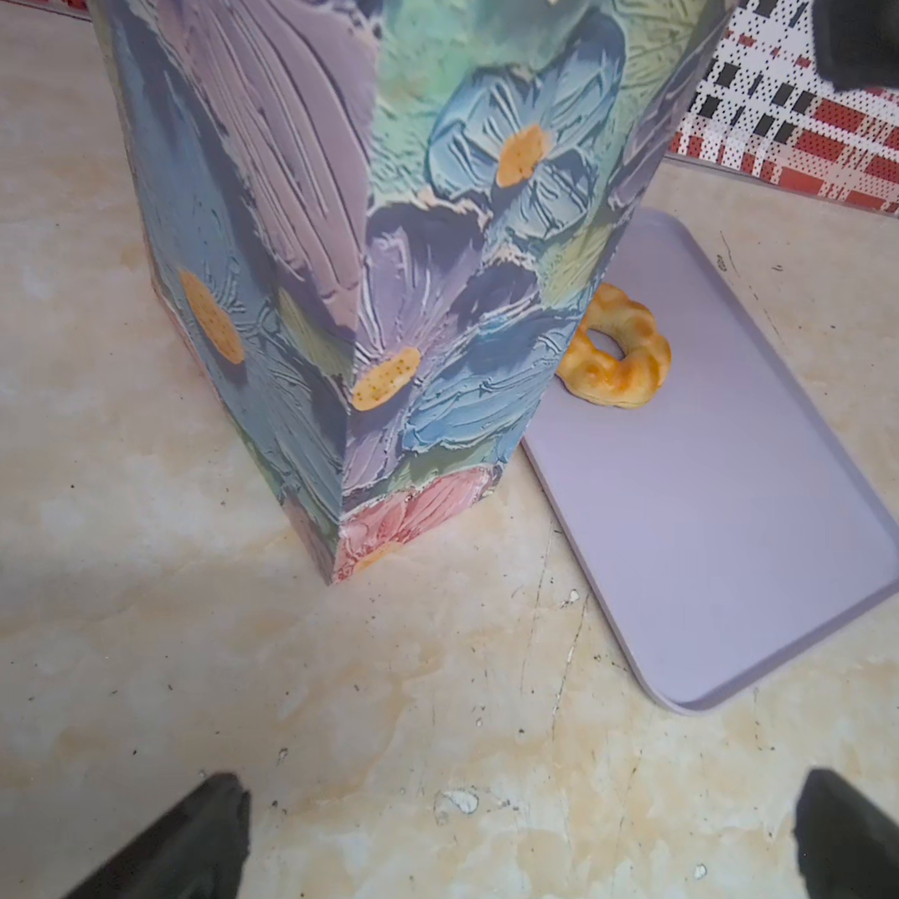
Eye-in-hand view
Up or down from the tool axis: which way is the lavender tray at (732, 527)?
down
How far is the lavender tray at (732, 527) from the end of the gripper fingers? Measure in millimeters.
334 millimeters
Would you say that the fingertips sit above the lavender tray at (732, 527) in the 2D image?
no
